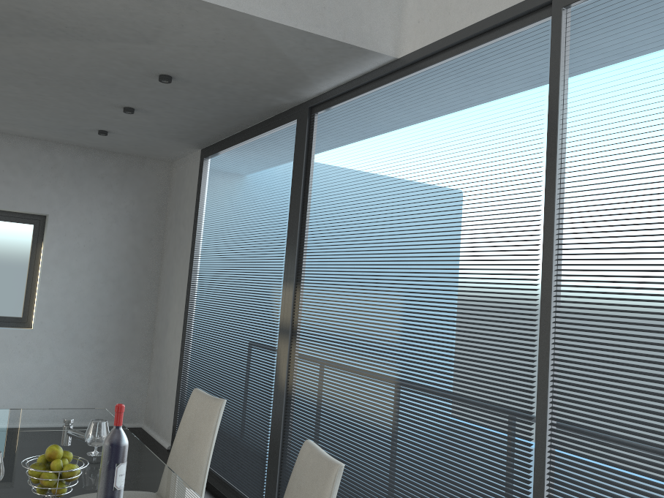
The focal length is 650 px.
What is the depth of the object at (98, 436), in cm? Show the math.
Edges: (101, 419), (89, 456)
Real span ≈ 15.8 cm
Span in pixels = sqrt((101 - 89)^2 + (456 - 419)^2) = 39 px
Distance from the camera = focal length * real span / span in pixels = 650 * 15.8 / 39 = 263.3 cm
